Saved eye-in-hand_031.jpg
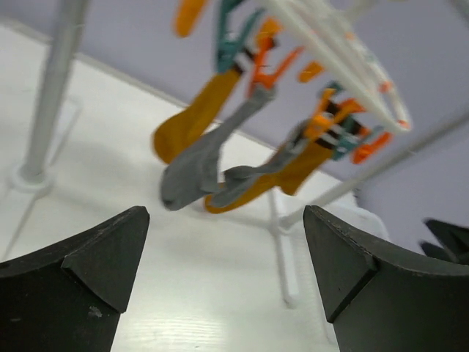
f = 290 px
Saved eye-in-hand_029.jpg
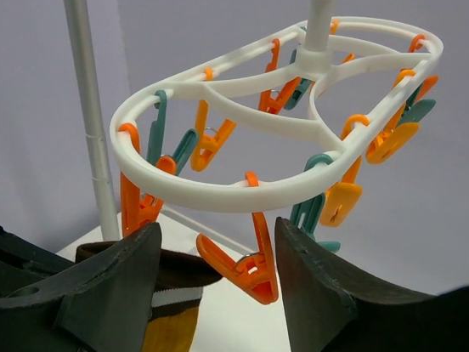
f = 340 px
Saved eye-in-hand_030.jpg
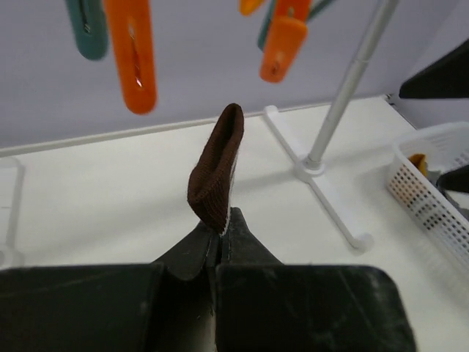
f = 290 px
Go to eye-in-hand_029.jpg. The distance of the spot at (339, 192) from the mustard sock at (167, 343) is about 0.13 meters.
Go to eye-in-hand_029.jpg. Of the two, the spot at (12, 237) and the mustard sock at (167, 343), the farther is the mustard sock at (167, 343).
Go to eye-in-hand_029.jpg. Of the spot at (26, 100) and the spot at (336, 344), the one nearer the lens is the spot at (336, 344).
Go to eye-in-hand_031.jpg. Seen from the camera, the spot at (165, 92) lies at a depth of 0.72 meters.
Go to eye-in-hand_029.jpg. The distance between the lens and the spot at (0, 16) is 0.46 meters.
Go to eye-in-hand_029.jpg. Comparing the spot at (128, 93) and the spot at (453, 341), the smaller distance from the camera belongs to the spot at (453, 341).
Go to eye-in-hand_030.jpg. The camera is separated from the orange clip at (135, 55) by 0.11 meters.
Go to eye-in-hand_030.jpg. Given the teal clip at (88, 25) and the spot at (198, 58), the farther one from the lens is the spot at (198, 58).
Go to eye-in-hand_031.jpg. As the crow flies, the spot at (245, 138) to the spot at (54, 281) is 0.76 meters.
